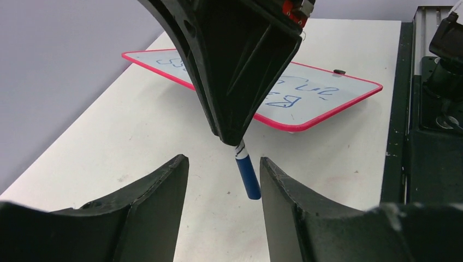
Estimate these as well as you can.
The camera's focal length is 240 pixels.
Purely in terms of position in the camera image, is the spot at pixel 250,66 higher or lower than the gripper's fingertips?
higher
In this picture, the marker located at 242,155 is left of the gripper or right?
right
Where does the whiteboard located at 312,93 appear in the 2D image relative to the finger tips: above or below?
above
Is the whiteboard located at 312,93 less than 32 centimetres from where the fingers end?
yes
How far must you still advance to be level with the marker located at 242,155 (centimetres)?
around 2 centimetres
